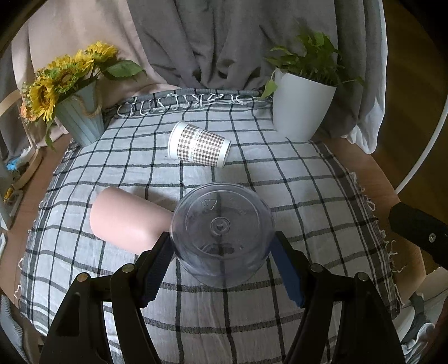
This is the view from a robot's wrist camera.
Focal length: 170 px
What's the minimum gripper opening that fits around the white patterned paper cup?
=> roughly 5.7cm
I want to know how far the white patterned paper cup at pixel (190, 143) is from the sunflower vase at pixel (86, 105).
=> About 30.7cm apart.
